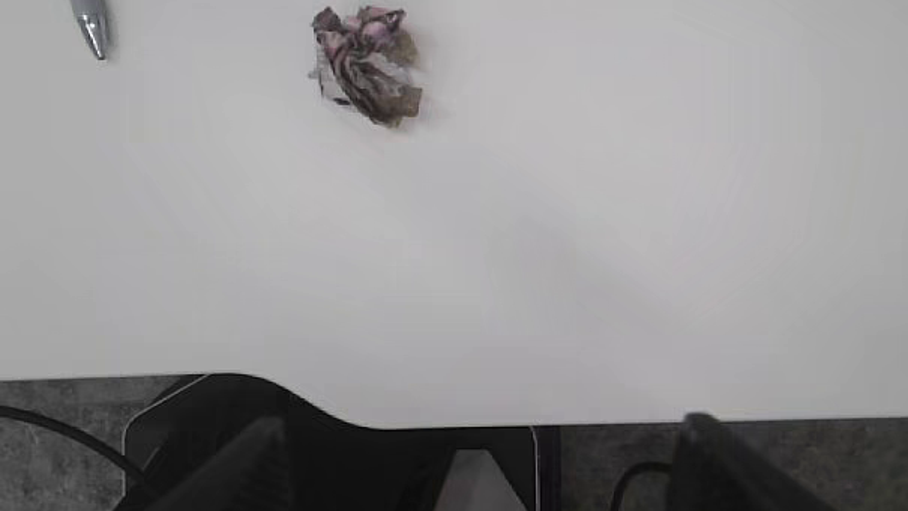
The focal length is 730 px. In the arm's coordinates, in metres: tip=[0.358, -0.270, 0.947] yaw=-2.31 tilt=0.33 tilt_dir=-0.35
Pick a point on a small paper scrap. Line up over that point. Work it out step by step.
Small paper scrap: pixel (365, 51)
Where the gripper would land: (522, 295)
Gap right in the picture ≈ -0.056 m
Gap up in the picture ≈ 0.088 m
Picture right, in the arm's axes = (cos(yaw), sin(yaw)) = (cos(-2.31), sin(-2.31)) = (-0.674, -0.739)
Picture up, in the arm's axes = (-sin(yaw), cos(yaw)) = (0.739, -0.674)
Move = gap right × picture right + gap up × picture up = -0.056 × (-0.674, -0.739) + 0.088 × (0.739, -0.674) = (0.103, -0.018) m
Target = tip + move = (0.358, -0.270) + (0.103, -0.018) = (0.461, -0.288) m
Length of the move = √(0.103² + (-0.018)²) = 0.105 m
Lined up to begin with (within 0.02 m)? 0.105 ≥ 0.02, so no
